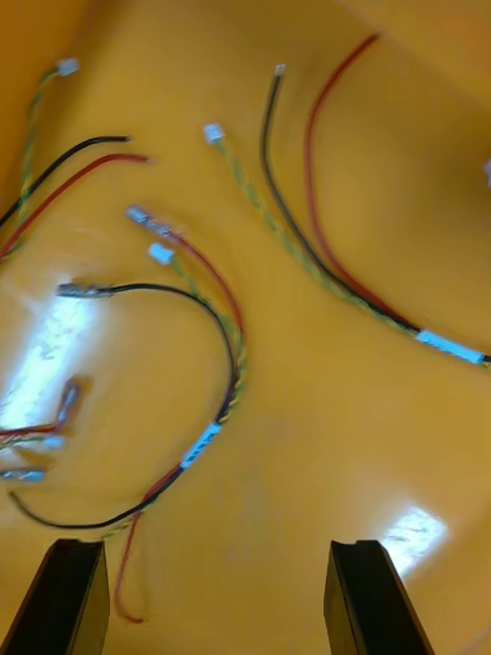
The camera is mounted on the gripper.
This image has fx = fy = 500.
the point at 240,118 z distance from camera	0.165 metres.
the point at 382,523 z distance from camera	0.207 metres.
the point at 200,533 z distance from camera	0.216 metres.
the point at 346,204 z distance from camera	0.170 metres.
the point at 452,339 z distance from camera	0.182 metres.
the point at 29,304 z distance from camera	0.190 metres.
